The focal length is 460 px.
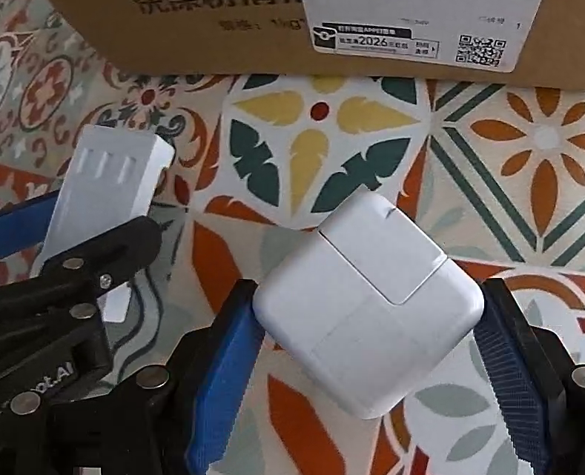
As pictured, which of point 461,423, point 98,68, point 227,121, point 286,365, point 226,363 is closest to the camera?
point 226,363

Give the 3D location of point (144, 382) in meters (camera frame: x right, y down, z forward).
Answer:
(-0.029, 0.028, 0.081)

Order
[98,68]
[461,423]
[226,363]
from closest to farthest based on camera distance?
[226,363] → [461,423] → [98,68]

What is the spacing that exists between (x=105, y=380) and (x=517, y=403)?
17.2cm

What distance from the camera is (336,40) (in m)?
0.154

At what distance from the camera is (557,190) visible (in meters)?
0.147

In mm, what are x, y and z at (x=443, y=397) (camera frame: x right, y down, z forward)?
(50, 57, 145)

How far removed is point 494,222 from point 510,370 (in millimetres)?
81

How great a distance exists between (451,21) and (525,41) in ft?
0.088

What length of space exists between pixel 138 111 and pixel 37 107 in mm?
93

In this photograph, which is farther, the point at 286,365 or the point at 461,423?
the point at 286,365

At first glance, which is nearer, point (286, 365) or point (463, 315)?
point (463, 315)

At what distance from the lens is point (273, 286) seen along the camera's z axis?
0.109 m

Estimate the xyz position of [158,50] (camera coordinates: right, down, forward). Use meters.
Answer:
(-0.063, -0.081, 0.187)

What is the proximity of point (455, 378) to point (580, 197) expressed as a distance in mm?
80

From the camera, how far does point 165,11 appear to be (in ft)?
0.513

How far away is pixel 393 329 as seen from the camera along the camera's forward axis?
4.02 inches

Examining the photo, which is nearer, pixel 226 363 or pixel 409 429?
pixel 226 363

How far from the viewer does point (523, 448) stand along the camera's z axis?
7.3 centimetres

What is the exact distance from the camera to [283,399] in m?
0.162

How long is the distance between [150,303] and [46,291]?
0.074 m

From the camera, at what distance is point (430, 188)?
0.535 ft

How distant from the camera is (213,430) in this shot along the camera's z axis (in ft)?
0.265
